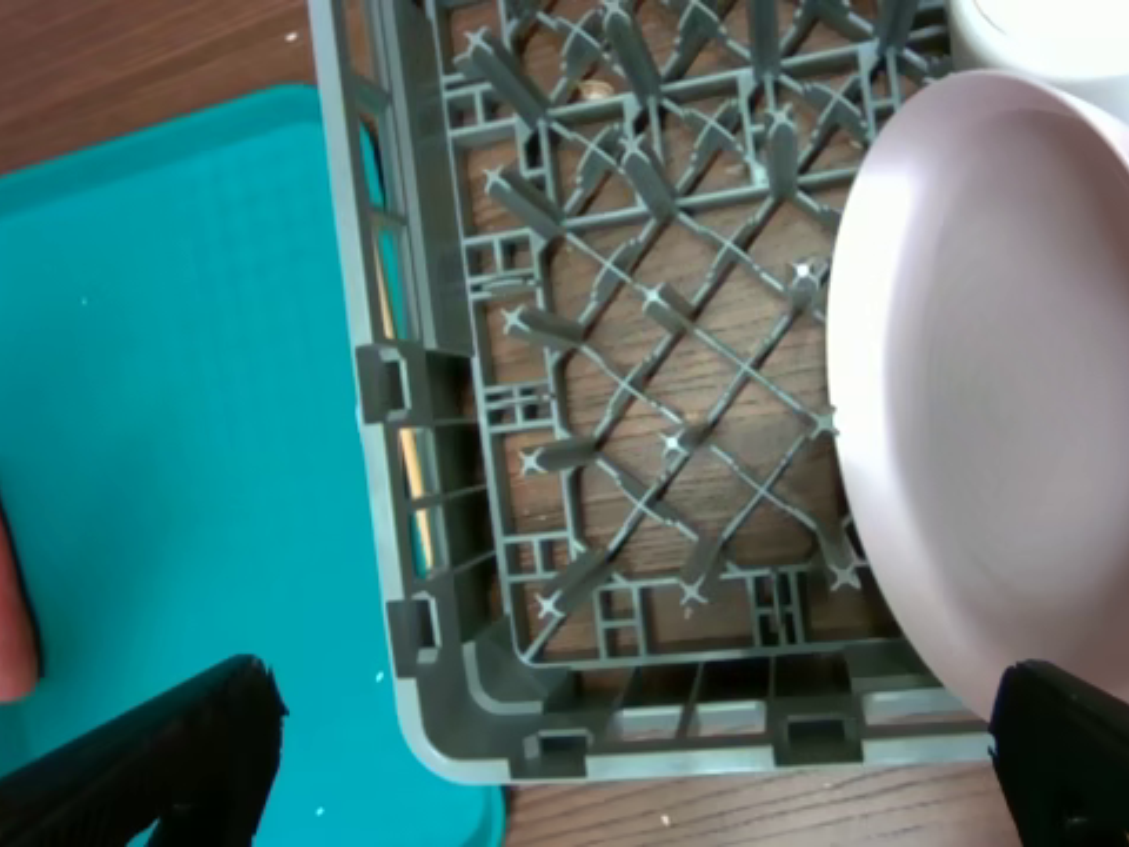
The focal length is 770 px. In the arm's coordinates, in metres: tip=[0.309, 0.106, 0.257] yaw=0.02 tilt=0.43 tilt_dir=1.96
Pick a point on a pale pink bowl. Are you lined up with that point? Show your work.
Pale pink bowl: at (1047, 377)
Where the gripper would land: (733, 482)
Gap right in the image ≈ 0.095 m
Gap up in the image ≈ 0.044 m
Image right, in the arm's axes = (cos(yaw), sin(yaw)) = (cos(0.02), sin(0.02)) = (1.000, 0.020)
Image up, in the arm's axes = (-sin(yaw), cos(yaw)) = (-0.020, 1.000)
Move = gap right * image right + gap up * image up = 0.095 * (1.000, 0.020) + 0.044 * (-0.020, 1.000) = (0.094, 0.046) m
Goal = tip + move = (0.309, 0.106) + (0.094, 0.046) = (0.403, 0.152) m
Length of the move = sqrt(0.094^2 + 0.046^2) = 0.105 m
Lined up (within 0.02 m)? 0.105 >= 0.02, so no
